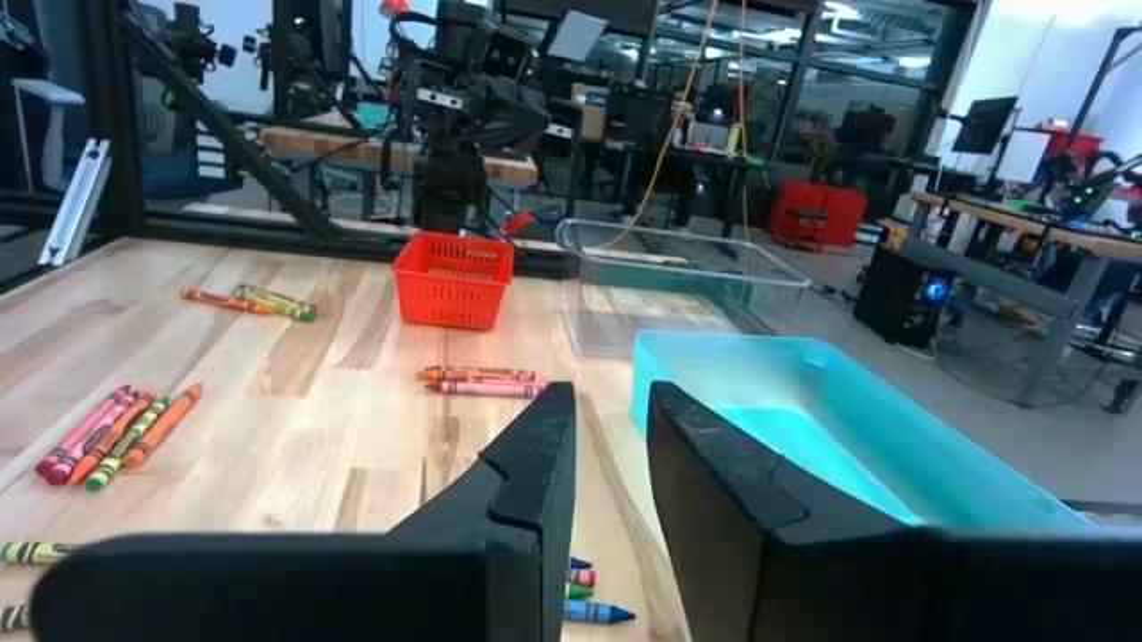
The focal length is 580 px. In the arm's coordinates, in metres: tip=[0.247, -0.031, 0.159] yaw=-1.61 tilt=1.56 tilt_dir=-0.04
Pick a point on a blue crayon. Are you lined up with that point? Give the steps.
Blue crayon: at (580, 612)
Going straight down, the gripper lands: below the picture
Error right in the picture ≈ 0.023 m
Error up in the picture ≈ 0.104 m
Picture right, in the arm's axes = (cos(yaw), sin(yaw)) = (cos(-1.61), sin(-1.61)) = (-0.039, -0.999)
Picture up, in the arm's axes = (-sin(yaw), cos(yaw)) = (0.999, -0.039)
Move = error right · picture right + error up · picture up = 0.023 · (-0.039, -0.999) + 0.104 · (0.999, -0.039) = (0.103, -0.027) m
New position = tip + move = (0.247, -0.031) + (0.103, -0.027) = (0.350, -0.058) m
Distance to move = √(0.103² + (-0.027)²) = 0.106 m
Lined up (within 0.02 m)? 0.106 ≥ 0.02, so no
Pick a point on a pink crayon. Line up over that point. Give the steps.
Pink crayon: at (90, 421)
Going straight down, the gripper lands: below the picture
Error right in the picture ≈ -0.259 m
Error up in the picture ≈ 0.187 m
Picture right, in the arm's axes = (cos(yaw), sin(yaw)) = (cos(-1.61), sin(-1.61)) = (-0.039, -0.999)
Picture up, in the arm's axes = (-sin(yaw), cos(yaw)) = (0.999, -0.039)
Move = error right · picture right + error up · picture up = -0.259 · (-0.039, -0.999) + 0.187 · (0.999, -0.039) = (0.197, 0.251) m
New position = tip + move = (0.247, -0.031) + (0.197, 0.251) = (0.444, 0.220) m
Distance to move = √(0.197² + 0.251²) = 0.319 m
Lined up already (within 0.02 m)? 0.319 ≥ 0.02, so no
